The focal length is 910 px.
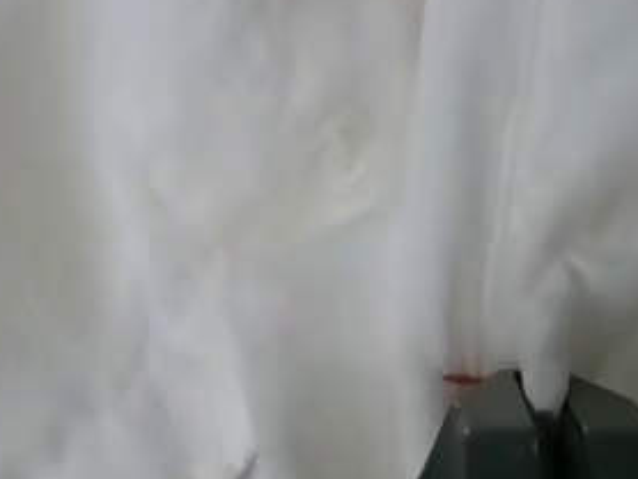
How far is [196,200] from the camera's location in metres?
0.137

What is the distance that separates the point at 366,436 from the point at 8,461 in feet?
0.247

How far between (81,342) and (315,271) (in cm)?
5.2

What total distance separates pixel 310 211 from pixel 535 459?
6.2 cm

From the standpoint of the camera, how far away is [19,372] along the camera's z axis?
0.516ft

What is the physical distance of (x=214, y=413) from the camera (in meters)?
0.136

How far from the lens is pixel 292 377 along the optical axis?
0.394 feet

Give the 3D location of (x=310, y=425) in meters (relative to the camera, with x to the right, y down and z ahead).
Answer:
(-0.001, 0.025, 0.118)

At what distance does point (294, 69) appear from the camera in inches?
4.92

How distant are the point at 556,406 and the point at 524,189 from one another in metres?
0.027

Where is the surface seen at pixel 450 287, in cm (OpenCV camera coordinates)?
(1.5, 0.5, 10.0)

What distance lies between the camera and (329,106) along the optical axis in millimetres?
123

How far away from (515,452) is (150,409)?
87 millimetres

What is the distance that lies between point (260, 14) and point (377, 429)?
0.058 m

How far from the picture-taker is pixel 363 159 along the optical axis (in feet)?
0.395

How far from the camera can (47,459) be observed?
6.08 inches

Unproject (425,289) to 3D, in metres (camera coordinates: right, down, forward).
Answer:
(0.012, 0.006, 0.101)

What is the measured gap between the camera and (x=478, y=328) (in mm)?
98
